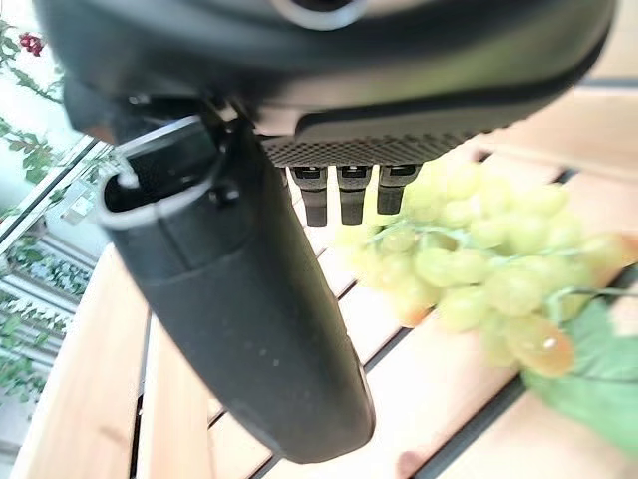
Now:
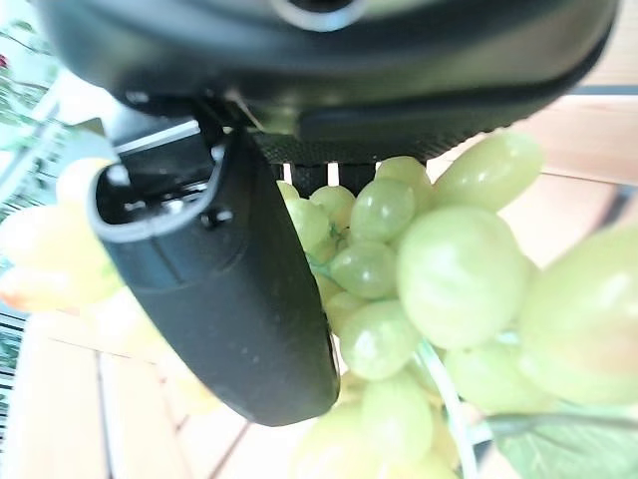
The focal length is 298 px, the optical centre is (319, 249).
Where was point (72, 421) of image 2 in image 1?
[130, 341]
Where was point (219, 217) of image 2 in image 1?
moved
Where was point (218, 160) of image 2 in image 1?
moved
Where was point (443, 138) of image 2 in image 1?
on the gripper
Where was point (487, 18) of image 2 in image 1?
on the gripper
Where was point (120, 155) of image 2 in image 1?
on the gripper
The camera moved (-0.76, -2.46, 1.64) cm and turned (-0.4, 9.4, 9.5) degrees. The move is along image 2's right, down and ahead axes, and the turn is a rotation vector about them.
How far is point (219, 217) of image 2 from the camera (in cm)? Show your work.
In image 1: it moved, so can't triangulate
Depth ≈ 5.2 cm
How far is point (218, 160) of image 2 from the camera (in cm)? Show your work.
In image 1: it moved, so can't triangulate
Depth ≈ 5.4 cm
